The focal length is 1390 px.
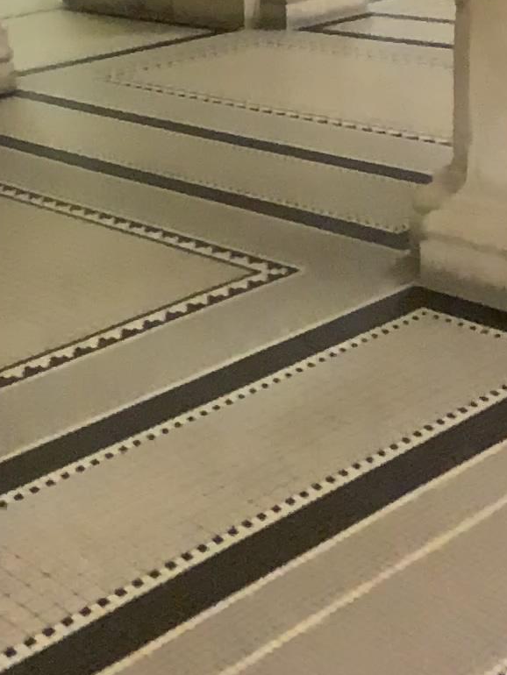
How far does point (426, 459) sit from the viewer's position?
296 centimetres

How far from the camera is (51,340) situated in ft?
11.8

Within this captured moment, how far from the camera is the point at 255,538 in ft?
8.74

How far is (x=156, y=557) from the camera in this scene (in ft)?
8.62

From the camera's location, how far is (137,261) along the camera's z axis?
13.6 feet

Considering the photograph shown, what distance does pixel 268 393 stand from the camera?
10.8 feet
